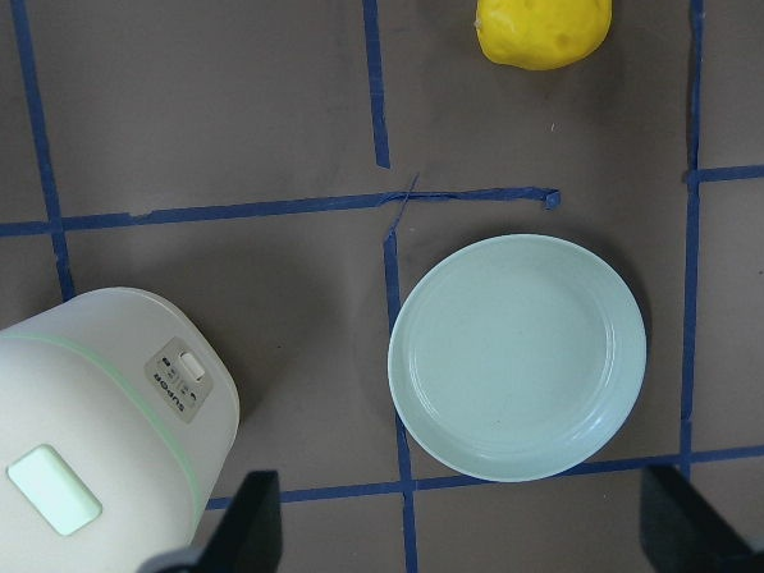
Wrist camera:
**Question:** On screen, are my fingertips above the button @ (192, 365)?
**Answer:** no

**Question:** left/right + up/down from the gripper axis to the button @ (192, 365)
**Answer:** left: 15.6 centimetres; down: 2.7 centimetres

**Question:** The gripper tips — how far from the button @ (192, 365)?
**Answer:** 27.5 centimetres

